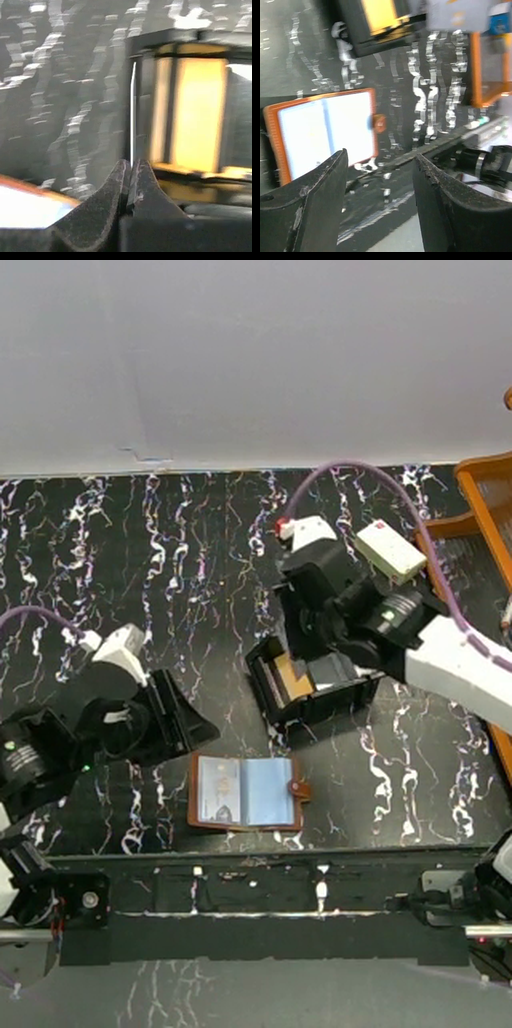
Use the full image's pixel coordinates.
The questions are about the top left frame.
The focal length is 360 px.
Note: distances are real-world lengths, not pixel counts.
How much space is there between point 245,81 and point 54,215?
0.674 ft

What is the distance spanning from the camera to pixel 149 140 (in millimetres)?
284

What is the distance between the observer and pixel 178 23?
1.005 ft

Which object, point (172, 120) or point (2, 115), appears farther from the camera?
point (2, 115)

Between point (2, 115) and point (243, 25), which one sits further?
point (2, 115)

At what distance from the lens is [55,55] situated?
331 millimetres

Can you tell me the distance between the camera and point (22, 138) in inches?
13.58

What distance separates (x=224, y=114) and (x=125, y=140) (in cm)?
8.9

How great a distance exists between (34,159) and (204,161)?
16.0 cm

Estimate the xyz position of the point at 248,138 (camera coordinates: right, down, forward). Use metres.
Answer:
(0.105, 0.010, 0.301)

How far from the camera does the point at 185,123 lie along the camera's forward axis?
0.287 m

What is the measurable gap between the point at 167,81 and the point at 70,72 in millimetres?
94

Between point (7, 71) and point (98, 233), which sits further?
point (7, 71)

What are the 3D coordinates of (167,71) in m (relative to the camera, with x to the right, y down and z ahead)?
(0.033, -0.044, 0.287)

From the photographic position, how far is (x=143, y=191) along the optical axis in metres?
0.104

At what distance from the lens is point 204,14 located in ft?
0.987

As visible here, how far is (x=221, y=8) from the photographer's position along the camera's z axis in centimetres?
29.8
